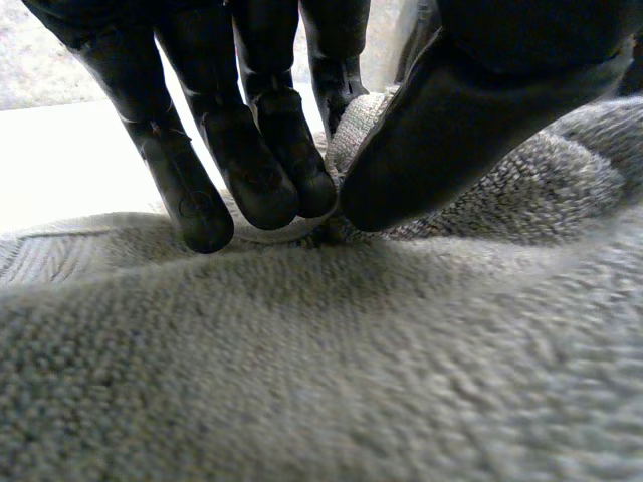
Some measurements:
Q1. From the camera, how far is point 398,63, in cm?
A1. 120.5cm

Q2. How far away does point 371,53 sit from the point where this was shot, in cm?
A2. 107.5cm

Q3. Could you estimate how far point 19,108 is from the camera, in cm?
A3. 49.2cm

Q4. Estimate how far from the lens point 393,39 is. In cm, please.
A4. 114.1cm

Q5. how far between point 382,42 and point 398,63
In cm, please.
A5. 12.7cm

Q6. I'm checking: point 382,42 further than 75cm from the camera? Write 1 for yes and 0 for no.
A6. 1

